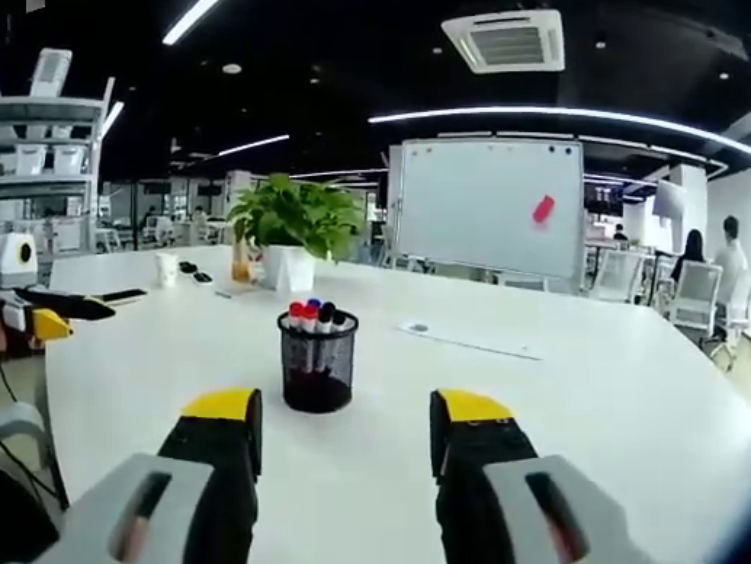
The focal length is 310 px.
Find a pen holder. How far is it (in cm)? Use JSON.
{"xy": [317, 361], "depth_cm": 29.8}
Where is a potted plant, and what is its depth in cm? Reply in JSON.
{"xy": [301, 223], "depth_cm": 76.2}
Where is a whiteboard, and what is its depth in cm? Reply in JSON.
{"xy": [472, 194], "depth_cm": 127.0}
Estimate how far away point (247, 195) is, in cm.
84.5
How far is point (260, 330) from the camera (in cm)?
54.8
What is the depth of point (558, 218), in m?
1.02
